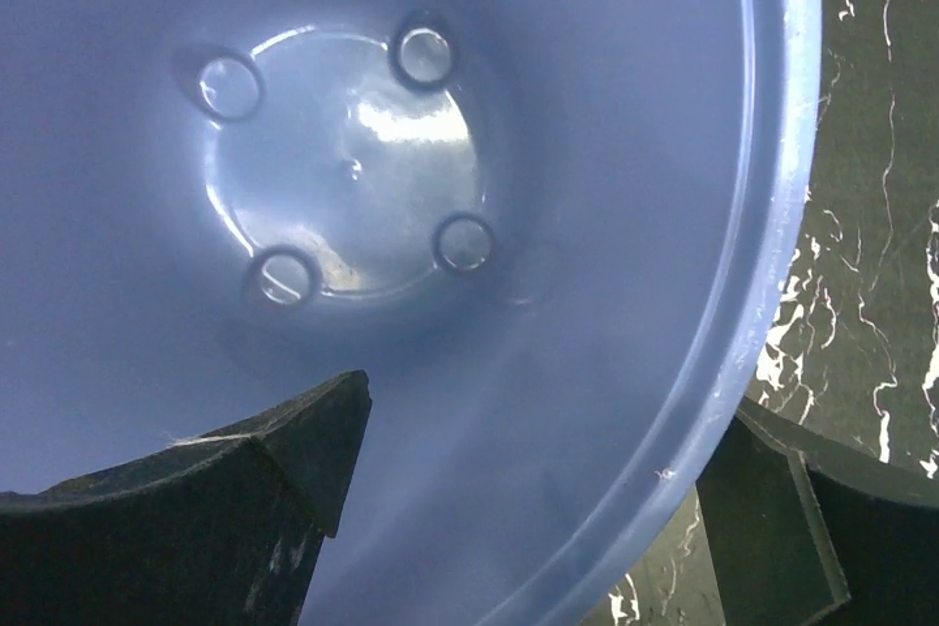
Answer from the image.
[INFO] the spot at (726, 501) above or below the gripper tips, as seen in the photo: below
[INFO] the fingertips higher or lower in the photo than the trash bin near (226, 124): lower
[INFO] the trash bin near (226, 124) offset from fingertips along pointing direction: 3.9 inches
